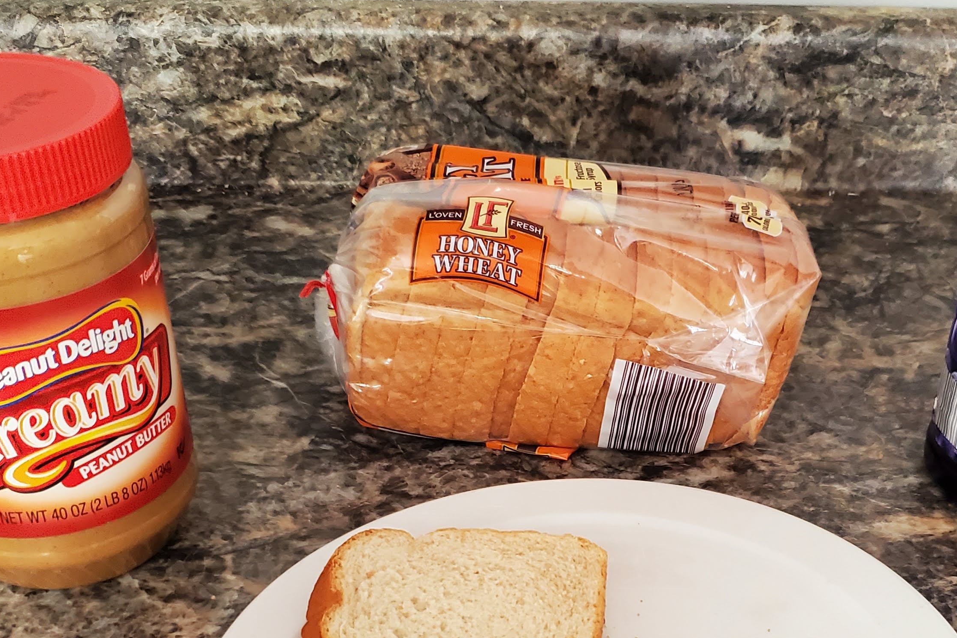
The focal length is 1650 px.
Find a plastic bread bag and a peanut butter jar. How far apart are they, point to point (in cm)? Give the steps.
Plastic bread bag: at (564, 302), depth ≈ 65.1 cm
Peanut butter jar: at (10, 308), depth ≈ 52.1 cm
Gap across the image ≈ 17.2 cm
Depth gap = 65.1 - 52.1 = 13.0 cm
Straight-line distance = √(gap across the image² + depth gap²) = √(17.2² + 13.0²) = 21.6 cm
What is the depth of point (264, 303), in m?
0.778
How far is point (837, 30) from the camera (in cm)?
81.0
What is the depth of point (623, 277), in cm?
65.3
